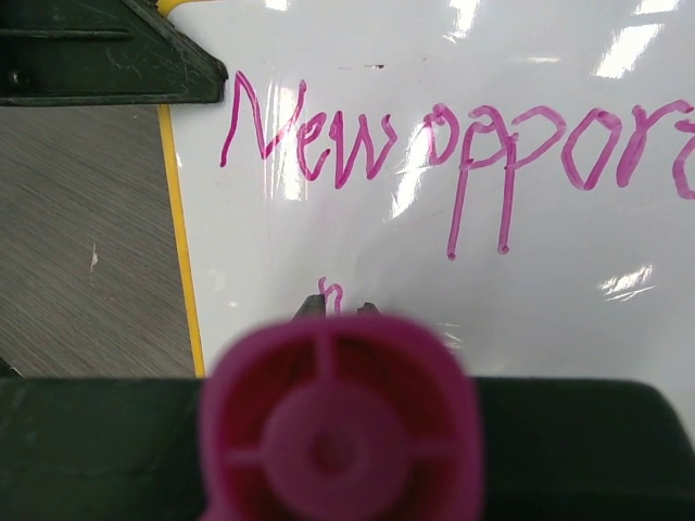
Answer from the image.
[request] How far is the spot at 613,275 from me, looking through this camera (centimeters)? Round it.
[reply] 14
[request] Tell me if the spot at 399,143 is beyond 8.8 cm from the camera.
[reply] Yes
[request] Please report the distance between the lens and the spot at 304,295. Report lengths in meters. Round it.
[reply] 0.18
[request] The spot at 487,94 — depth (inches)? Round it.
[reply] 5
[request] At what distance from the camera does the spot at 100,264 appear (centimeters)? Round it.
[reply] 32
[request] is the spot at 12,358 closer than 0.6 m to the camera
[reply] Yes
